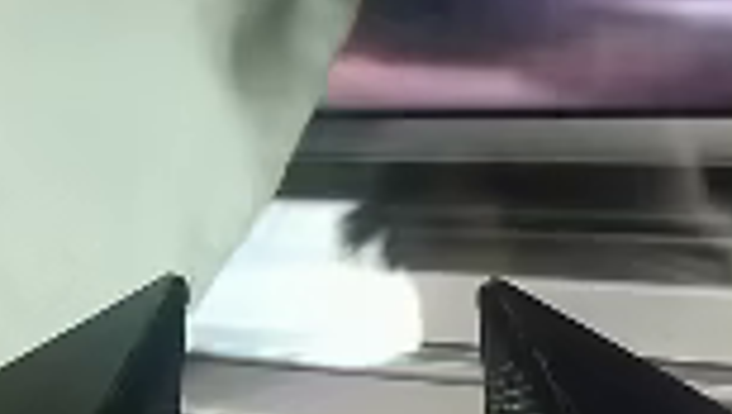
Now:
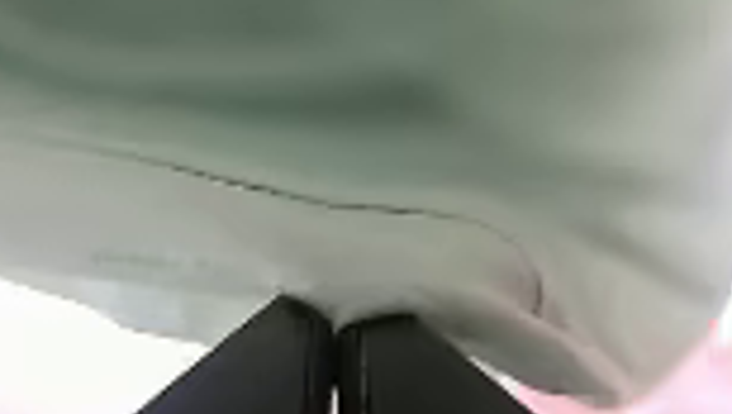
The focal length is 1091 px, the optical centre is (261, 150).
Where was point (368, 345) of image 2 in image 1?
on the gripper
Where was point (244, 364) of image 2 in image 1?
on the gripper
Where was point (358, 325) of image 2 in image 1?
on the gripper
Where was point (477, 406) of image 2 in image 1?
on the gripper
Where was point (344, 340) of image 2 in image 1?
on the gripper
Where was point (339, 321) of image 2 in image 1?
on the gripper
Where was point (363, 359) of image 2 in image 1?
on the gripper
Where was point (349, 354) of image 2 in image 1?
on the gripper
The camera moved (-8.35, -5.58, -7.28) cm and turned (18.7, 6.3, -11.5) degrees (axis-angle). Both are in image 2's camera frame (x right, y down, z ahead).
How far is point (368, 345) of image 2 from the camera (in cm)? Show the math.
Same point in image 1: it moves with the camera, so can't triangulate
Depth ≈ 13.7 cm
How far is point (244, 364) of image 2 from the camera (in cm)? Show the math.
Same point in image 1: it moves with the camera, so can't triangulate
Depth ≈ 12.9 cm
